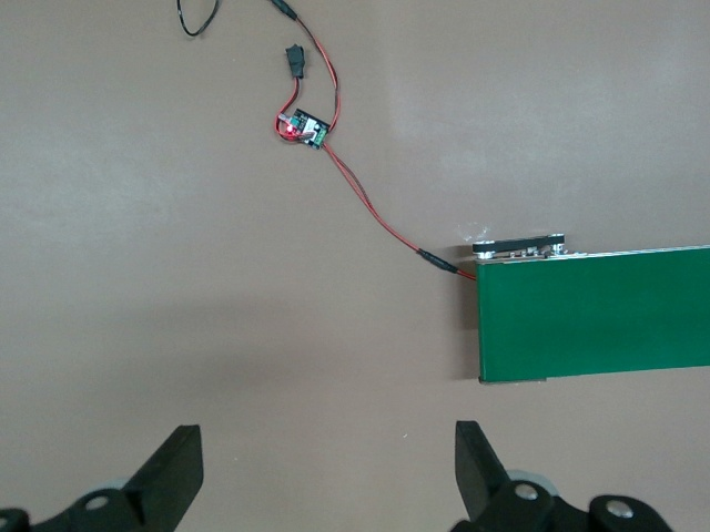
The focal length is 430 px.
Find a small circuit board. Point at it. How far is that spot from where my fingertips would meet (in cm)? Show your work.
Where the fingertips would meet: pixel (331, 433), depth ≈ 16.4 cm
Small circuit board: pixel (308, 128), depth ≈ 55.3 cm
Forward = object depth - fingertip depth = 55.3 - 16.4 = 38.9 cm
Right of the fingertips ≈ -5.3 cm
Down from the fingertips ≈ -24.6 cm
Distance = sqrt(forward^2 + right^2 + down^2) = sqrt(38.9^2 + (-5.3)^2 + (-24.6)^2) = 46.3 cm
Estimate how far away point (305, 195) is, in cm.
57.4
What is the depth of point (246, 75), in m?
0.553
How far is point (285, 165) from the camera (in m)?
0.569
